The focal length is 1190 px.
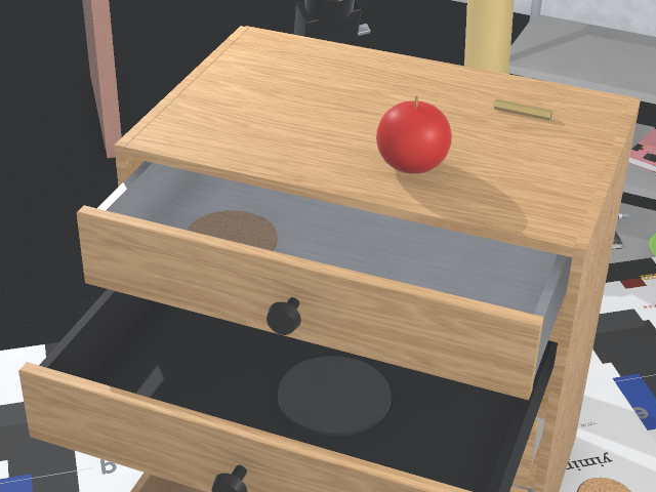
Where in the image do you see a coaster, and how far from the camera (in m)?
(334,396), 1.041 m

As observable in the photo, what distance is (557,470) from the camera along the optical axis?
121.4 centimetres

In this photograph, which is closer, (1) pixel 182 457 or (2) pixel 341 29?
(1) pixel 182 457

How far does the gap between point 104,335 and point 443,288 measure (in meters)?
0.31

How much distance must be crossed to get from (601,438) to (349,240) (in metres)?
0.49

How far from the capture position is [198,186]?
1161mm

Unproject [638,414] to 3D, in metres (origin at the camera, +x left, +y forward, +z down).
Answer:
(-0.373, 1.436, 0.203)

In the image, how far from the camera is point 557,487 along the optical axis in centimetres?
127.6

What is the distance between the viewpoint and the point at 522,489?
3.605 ft

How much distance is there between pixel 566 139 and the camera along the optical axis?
107.8 centimetres

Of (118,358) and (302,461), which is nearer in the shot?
(302,461)

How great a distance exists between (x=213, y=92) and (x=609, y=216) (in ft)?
1.28

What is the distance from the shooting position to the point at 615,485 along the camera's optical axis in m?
1.21

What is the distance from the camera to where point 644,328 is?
1.57 metres

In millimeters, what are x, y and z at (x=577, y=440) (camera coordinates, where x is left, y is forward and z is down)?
(-293, 1398, 228)

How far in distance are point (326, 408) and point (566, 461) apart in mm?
417

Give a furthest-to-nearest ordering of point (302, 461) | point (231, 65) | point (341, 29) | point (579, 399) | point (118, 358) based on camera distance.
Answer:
point (341, 29) → point (579, 399) → point (231, 65) → point (118, 358) → point (302, 461)

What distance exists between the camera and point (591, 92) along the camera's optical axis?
1154mm
